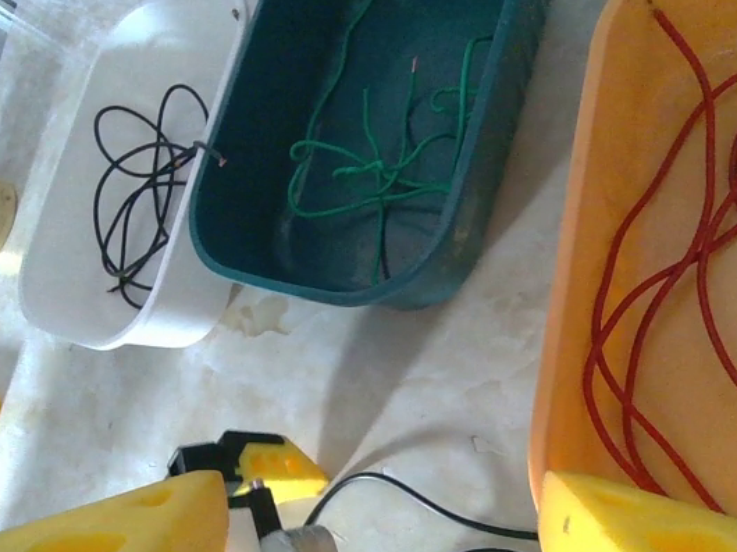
Looking through the camera, the surface at (296, 28) is about 13.4 in away.
Looking through the camera, the surface at (694, 96) is about 9.5 in away.
Looking through the camera, the surface at (301, 398) is about 12.3 in away.
Looking through the camera, the surface at (321, 440) is about 11.7 in away.
